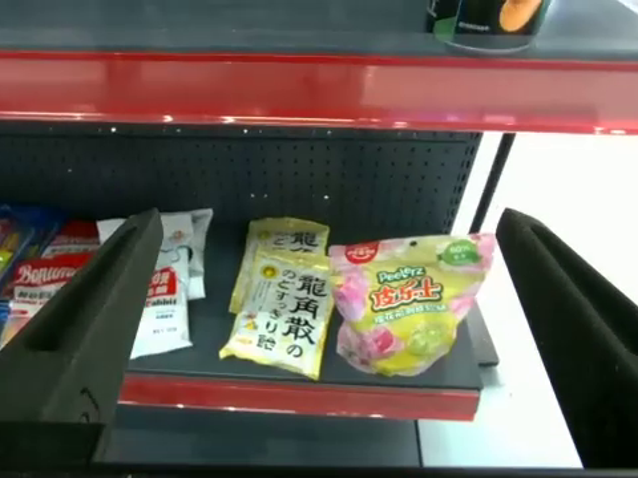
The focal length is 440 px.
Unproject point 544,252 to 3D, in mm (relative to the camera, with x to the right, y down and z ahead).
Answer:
(55, 4, 109)

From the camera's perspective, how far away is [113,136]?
2.089ft

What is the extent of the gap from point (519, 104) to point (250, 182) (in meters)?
0.488

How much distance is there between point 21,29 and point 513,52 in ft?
0.986

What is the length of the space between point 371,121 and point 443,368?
42.5 cm

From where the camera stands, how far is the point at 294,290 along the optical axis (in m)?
0.630

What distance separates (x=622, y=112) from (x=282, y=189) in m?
0.499

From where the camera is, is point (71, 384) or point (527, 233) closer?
point (71, 384)

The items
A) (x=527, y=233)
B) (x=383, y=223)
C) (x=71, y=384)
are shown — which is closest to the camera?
(x=71, y=384)

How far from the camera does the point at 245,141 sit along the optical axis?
0.642 m

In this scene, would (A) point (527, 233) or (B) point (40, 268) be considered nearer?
(A) point (527, 233)

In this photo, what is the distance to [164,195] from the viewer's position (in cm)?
71.2

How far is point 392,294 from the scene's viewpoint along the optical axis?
0.492 metres

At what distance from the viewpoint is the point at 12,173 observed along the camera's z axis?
2.228 ft

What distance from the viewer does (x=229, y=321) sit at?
0.611m

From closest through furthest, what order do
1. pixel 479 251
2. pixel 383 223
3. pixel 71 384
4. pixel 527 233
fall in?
pixel 71 384, pixel 527 233, pixel 479 251, pixel 383 223

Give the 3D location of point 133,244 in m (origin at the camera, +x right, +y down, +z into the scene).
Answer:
(-0.046, 0.002, 0.106)

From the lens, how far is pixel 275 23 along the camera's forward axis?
0.284 meters

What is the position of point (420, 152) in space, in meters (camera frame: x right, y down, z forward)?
(0.151, -0.129, 0.659)

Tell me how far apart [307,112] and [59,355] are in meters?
0.209

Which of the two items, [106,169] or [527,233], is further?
[106,169]

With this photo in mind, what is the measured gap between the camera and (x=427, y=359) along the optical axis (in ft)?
1.833
